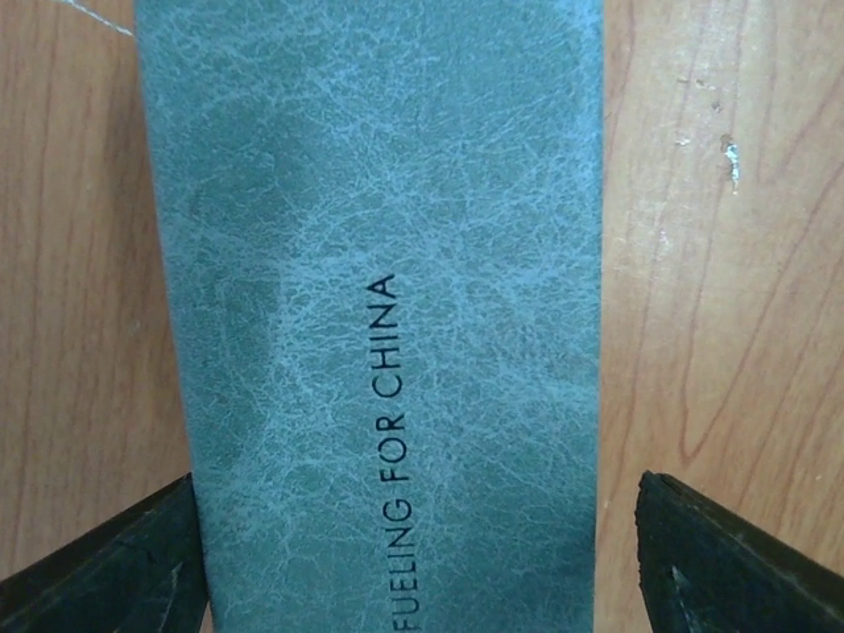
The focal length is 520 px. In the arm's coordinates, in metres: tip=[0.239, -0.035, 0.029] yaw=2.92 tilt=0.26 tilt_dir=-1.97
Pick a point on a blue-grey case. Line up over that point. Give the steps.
Blue-grey case: at (369, 198)
Where the gripper would land: (425, 507)
Error right in the image ≈ -0.008 m
Error up in the image ≈ 0.055 m
Image right, in the arm's axes = (cos(yaw), sin(yaw)) = (cos(2.92), sin(2.92)) = (-0.976, 0.220)
Image up, in the arm's axes = (-sin(yaw), cos(yaw)) = (-0.220, -0.976)
Move = error right * image right + error up * image up = -0.008 * (-0.976, 0.220) + 0.055 * (-0.220, -0.976) = (-0.004, -0.055) m
Goal = tip + move = (0.239, -0.035) + (-0.004, -0.055) = (0.235, -0.090) m
Length of the move = sqrt((-0.004)^2 + (-0.055)^2) = 0.055 m
Already lined up (within 0.02 m)? 0.055 >= 0.02, so no
